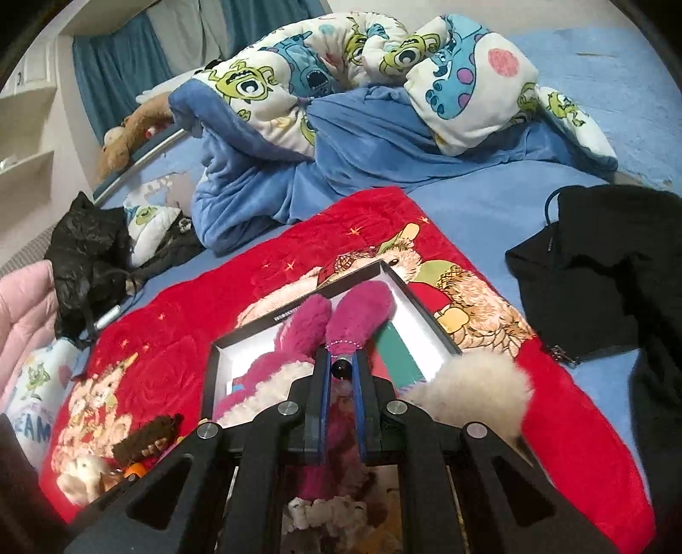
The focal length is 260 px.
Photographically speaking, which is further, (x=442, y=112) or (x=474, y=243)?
(x=442, y=112)

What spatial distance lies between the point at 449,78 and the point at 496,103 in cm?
12.0

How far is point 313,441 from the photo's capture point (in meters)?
0.068

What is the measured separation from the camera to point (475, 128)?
45.7 centimetres

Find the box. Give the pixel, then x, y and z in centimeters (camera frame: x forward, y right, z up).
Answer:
(211, 362), at (25.0, -13.7, -7.9)

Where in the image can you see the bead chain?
(350, 342)

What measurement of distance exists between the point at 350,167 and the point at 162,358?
0.570m

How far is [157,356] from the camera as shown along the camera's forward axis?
37.4 cm

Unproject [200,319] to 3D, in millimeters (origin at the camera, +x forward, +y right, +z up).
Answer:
(413, -245, -53)

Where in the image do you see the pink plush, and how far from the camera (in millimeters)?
(362,307), 224 millimeters

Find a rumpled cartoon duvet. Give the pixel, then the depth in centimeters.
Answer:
(341, 85), 71.2 centimeters

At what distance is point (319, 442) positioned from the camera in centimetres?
6.7

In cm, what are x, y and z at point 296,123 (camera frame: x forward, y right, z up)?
(57.5, -11.3, 42.9)

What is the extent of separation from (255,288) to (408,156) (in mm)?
475

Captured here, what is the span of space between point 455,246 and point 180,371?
1.386 ft

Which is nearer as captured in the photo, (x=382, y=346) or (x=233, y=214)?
(x=382, y=346)

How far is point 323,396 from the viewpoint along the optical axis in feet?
0.285

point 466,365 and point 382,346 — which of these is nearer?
point 466,365

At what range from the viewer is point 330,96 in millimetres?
590

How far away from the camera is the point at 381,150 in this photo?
56.9 cm

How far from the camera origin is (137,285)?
0.764m
